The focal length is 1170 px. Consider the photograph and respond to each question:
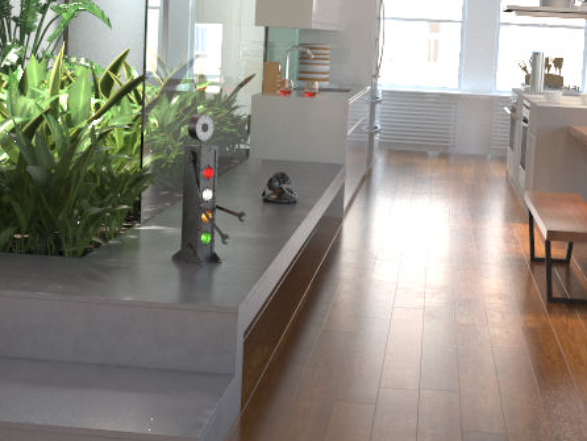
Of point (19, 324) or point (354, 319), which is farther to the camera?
point (354, 319)

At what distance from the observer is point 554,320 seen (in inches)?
211

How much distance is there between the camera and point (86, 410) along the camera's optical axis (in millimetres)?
3386

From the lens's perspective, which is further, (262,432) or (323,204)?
(323,204)

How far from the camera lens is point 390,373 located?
442 cm

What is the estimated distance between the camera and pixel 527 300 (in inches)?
226

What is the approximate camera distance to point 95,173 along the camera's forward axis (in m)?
4.97

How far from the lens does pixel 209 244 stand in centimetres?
444

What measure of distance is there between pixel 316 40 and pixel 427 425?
22.7 ft

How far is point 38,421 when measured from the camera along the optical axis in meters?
3.27

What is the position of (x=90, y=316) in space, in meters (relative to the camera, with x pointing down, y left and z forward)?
(0.31, 0.66, 3.82)

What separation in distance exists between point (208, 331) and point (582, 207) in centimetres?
315

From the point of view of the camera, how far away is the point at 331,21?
921 centimetres

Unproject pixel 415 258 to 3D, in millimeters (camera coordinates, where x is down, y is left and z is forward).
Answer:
(216, -696, 6687)

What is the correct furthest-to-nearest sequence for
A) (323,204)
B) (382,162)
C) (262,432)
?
(382,162) → (323,204) → (262,432)

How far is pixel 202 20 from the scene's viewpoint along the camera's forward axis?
6.22 m

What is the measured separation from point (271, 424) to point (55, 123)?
1918 millimetres

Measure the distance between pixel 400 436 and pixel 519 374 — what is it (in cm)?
91

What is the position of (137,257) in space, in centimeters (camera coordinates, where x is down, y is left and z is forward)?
(14, 59, 448)

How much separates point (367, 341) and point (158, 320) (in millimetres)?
1307

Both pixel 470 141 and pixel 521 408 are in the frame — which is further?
pixel 470 141

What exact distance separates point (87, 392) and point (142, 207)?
5.86 feet

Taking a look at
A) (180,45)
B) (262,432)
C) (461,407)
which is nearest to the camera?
(262,432)
